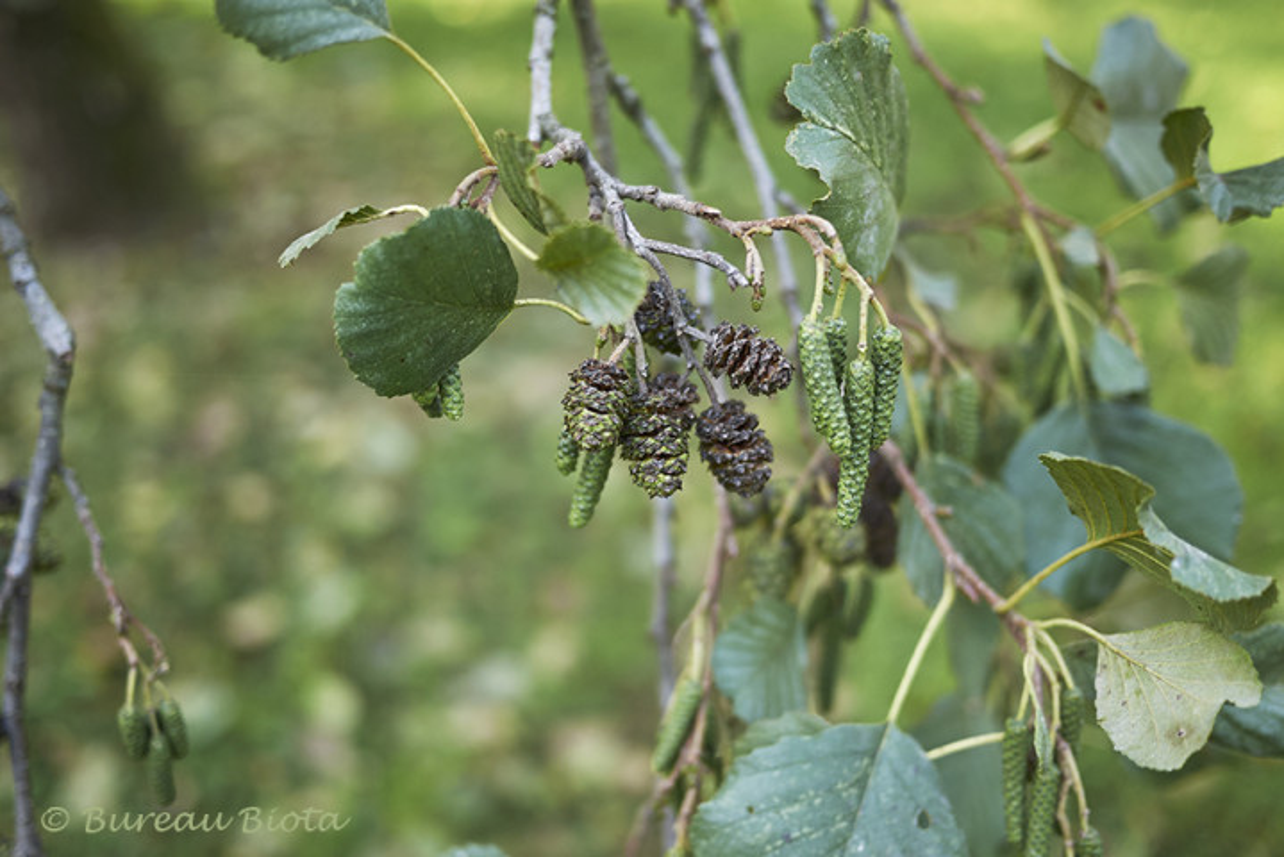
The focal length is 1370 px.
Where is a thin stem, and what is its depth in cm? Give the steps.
Pixel: (1056, 300)
Edges: (1027, 211), (1086, 397)
Size in the image = sqrt((1086 - 1027)^2 + (397 - 211)^2) = 195 px
Physical size: about 4.3 cm
Depth = focal length * physical size / size in the image = 1370 * 4.3 / 195 = 30.2 cm
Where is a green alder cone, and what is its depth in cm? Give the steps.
Pixel: (822, 388)
Edges: (804, 318), (842, 457)
Size in the image = sqrt((842 - 804)^2 + (457 - 318)^2) = 144 px
Physical size: about 2.2 cm
Depth = focal length * physical size / size in the image = 1370 * 2.2 / 144 = 20.9 cm
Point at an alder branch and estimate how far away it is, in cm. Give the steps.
Pixel: (109, 584)
Edges: (61, 468), (156, 675)
Size in the image = sqrt((156 - 61)^2 + (675 - 468)^2) = 228 px
Physical size: about 4.6 cm
Depth = focal length * physical size / size in the image = 1370 * 4.6 / 228 = 27.6 cm
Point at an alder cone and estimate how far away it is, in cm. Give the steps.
Pixel: (659, 434)
Edges: (649, 495), (670, 374)
Size in the image = sqrt((670 - 649)^2 + (495 - 374)^2) = 123 px
Physical size: about 1.9 cm
Depth = focal length * physical size / size in the image = 1370 * 1.9 / 123 = 21.2 cm
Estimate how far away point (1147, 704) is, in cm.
23.1
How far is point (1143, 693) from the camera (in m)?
0.232
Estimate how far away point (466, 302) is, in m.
0.212
